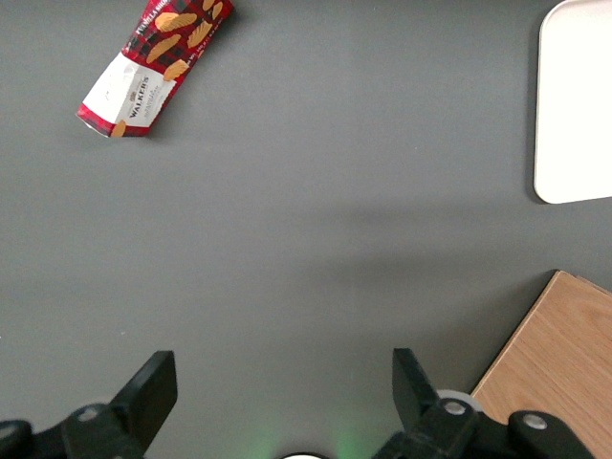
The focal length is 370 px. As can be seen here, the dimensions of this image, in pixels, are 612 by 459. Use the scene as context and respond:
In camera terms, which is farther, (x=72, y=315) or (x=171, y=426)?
(x=171, y=426)

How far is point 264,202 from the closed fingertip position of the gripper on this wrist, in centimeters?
39.8

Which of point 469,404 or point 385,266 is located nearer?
point 469,404

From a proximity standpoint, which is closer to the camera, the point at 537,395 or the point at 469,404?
the point at 469,404

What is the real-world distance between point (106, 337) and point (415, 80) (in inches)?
24.31

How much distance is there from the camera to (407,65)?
1.622 feet

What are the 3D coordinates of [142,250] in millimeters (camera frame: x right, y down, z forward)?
(-253, 24, 565)

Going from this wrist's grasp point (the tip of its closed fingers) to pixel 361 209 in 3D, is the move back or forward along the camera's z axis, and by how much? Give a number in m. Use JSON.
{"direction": "forward", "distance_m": 0.387}

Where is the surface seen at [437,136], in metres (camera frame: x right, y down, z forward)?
(0.181, -0.138, 0.521)

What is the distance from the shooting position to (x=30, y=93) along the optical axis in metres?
0.499

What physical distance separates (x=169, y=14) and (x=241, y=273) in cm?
35.1

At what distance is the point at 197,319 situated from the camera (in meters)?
0.600

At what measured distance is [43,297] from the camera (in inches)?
23.04

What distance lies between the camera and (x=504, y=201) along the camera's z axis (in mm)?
548

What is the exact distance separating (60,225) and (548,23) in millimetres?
734

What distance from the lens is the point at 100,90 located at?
0.405 metres

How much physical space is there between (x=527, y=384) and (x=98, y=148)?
70.9 centimetres

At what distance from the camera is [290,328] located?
23.85 inches

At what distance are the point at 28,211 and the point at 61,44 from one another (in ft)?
0.794

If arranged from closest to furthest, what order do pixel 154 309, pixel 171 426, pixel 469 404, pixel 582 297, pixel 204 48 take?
1. pixel 469 404
2. pixel 204 48
3. pixel 582 297
4. pixel 154 309
5. pixel 171 426

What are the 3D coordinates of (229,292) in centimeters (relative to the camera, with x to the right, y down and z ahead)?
(-12.5, 9.1, 58.6)

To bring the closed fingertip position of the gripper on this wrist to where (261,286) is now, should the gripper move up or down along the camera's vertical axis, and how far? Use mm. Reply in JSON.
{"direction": "down", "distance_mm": 29}

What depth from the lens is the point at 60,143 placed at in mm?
518

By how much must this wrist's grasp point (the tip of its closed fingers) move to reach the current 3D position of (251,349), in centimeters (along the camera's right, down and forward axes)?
(-8.2, 13.9, 45.3)

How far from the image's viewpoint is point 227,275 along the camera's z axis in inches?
22.77

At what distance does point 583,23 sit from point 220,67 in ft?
1.564

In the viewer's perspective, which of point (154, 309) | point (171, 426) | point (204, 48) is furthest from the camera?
point (171, 426)
